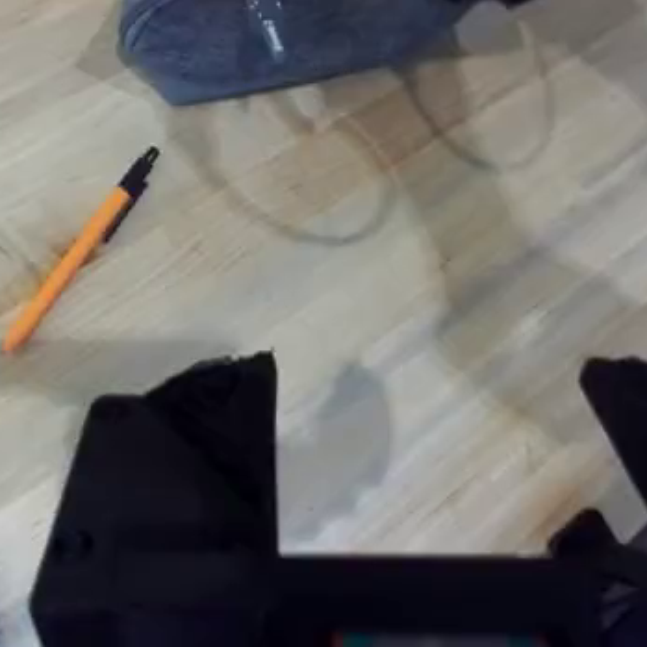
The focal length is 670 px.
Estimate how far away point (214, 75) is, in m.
0.402
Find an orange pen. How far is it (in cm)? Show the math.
Pixel: (101, 228)
Endpoints: (8, 351), (158, 151)
Span in the image = √((158 − 8)² + (351 − 151)²) = 250 px
Real span ≈ 14.6 cm
Depth = focal length × real span / span in the image = 670 × 14.6 / 250 = 39.1 cm
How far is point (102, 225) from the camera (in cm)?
39.1
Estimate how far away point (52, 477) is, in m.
0.377
